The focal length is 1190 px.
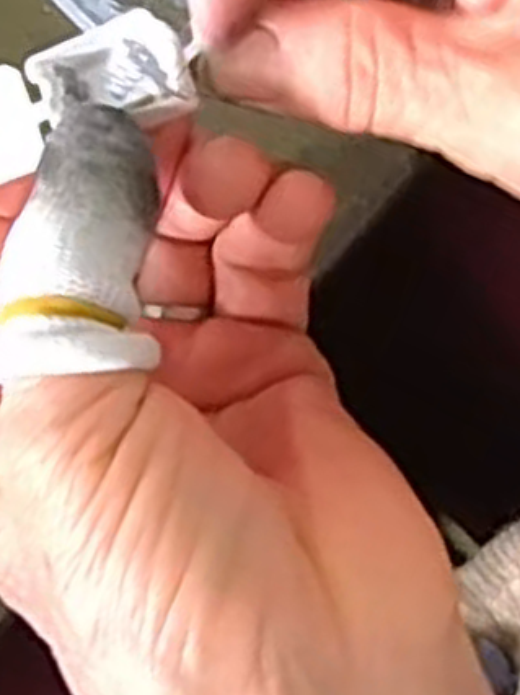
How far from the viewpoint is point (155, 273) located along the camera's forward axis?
0.767 feet

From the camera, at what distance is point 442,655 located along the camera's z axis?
0.194m

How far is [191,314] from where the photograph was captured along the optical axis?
236 millimetres

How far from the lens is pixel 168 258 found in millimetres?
233

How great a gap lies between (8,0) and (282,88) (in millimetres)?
114

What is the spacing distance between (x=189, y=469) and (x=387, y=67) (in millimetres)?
71

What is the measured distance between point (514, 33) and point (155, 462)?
8.6 centimetres

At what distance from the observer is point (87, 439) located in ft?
0.572

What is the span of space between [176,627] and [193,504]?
0.67 inches

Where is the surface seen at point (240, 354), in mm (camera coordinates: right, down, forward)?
(-4, 1, 230)

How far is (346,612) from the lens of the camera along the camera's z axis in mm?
183

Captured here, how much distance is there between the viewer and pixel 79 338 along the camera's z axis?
0.577ft

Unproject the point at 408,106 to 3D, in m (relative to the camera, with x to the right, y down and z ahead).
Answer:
(0.024, -0.039, 0.192)

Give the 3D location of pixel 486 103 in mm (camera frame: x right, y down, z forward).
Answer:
(35, -38, 185)

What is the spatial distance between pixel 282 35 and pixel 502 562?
0.182m

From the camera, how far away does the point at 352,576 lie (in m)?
0.186

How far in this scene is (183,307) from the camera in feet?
0.774
